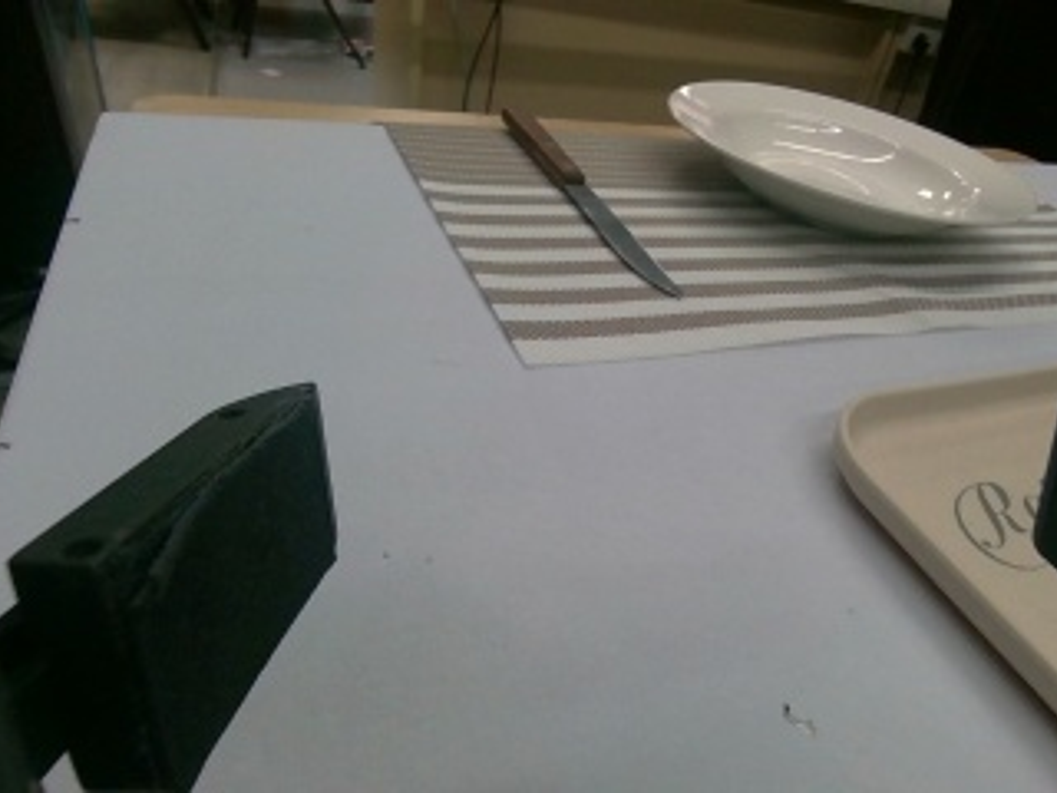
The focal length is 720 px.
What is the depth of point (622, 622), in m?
0.16
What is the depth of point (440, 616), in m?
0.15
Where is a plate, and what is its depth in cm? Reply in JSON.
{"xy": [847, 150], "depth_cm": 47.2}
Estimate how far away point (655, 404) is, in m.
0.23
